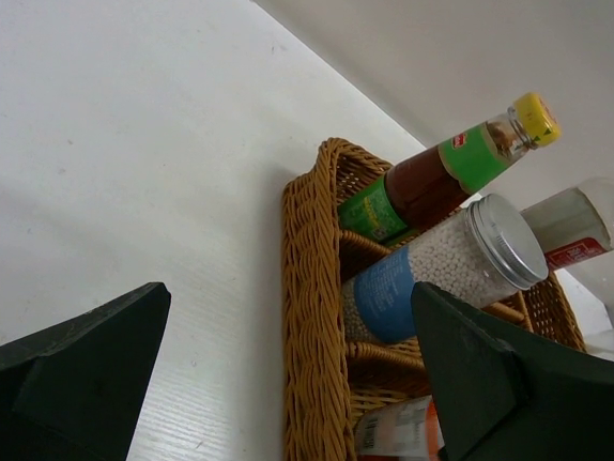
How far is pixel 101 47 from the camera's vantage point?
0.33 meters

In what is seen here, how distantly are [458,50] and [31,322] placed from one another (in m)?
0.56

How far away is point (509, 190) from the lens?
70.1 centimetres

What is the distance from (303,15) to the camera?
55.3cm

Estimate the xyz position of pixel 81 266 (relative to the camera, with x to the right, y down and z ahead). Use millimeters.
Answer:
(-130, 21, 237)

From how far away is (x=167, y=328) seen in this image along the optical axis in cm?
25.0

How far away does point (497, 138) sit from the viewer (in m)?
0.26

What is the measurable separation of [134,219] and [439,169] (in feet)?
0.67

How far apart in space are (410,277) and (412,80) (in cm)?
41.6

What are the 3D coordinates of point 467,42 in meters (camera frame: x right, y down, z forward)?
(0.205, -0.240, 0.539)

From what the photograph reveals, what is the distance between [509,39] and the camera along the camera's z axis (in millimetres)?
526

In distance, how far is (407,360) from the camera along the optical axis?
0.27m

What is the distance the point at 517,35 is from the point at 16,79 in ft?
1.75

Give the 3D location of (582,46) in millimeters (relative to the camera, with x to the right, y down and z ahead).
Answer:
(337, -225, 517)

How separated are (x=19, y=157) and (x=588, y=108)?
656 millimetres

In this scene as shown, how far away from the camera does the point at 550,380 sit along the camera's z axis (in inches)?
2.63

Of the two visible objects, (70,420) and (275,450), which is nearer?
(70,420)

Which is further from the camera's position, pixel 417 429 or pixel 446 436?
pixel 417 429

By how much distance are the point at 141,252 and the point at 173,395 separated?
0.09 metres

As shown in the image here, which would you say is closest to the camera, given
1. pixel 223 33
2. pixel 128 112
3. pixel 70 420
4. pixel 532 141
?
pixel 70 420

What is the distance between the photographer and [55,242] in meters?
0.23

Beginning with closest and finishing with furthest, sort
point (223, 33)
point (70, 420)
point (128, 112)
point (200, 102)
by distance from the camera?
1. point (70, 420)
2. point (128, 112)
3. point (200, 102)
4. point (223, 33)

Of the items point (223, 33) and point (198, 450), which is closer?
point (198, 450)
